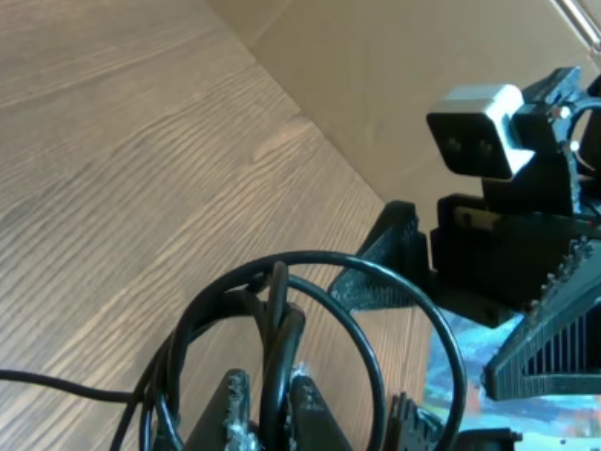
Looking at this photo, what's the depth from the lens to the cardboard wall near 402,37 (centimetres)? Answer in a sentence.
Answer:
It's 84.0 cm away.
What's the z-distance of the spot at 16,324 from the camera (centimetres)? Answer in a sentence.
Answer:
The camera is 38.8 cm from the spot at 16,324.
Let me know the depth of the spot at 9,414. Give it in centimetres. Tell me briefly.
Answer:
About 35.4 cm from the camera.
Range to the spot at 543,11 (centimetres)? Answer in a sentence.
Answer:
The camera is 76.1 cm from the spot at 543,11.
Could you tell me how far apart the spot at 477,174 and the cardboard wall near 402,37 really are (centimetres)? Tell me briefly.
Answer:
Around 65.4 cm.
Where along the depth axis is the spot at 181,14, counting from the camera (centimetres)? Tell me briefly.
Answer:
82.4 cm from the camera.
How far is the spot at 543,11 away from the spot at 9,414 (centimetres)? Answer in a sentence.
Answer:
The distance is about 84.5 cm.
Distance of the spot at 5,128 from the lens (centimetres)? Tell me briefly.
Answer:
About 47.2 cm from the camera.
